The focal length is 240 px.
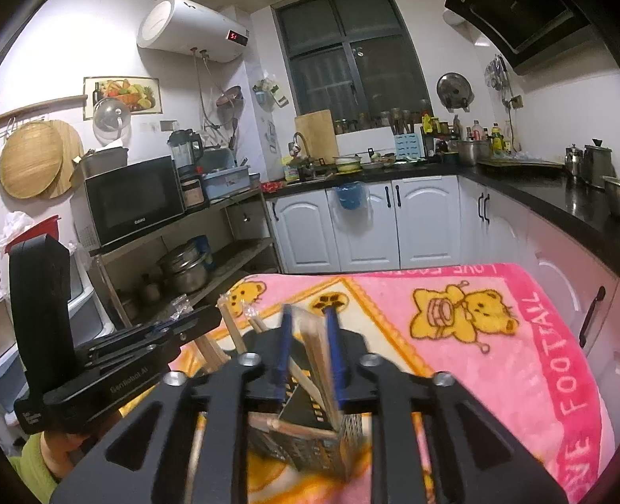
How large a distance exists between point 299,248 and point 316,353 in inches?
63.64

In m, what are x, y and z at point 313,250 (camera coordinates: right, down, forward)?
(0.023, -0.010, 1.702)

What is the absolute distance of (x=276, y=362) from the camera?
8.0 cm

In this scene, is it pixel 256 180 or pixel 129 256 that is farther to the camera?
pixel 256 180

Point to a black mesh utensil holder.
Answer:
[307, 440]

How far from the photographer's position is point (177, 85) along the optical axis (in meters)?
1.25

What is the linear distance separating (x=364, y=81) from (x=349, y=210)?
124.7cm

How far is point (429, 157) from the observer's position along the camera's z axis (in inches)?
60.70

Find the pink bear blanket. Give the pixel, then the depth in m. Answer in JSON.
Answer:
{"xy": [489, 349], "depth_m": 0.281}

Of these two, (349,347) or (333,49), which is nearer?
(349,347)

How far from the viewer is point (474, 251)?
104.7 cm

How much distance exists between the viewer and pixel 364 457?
0.654 feet

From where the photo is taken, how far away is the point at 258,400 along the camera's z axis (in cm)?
6.4

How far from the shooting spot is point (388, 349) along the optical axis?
0.36 metres

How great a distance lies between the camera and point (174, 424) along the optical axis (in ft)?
0.15

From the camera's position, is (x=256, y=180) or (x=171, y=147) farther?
(x=256, y=180)

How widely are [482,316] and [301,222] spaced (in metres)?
1.38

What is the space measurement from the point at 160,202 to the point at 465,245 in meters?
1.58

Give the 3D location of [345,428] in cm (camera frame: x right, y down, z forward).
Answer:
(2.8, 14.0, 15.6)
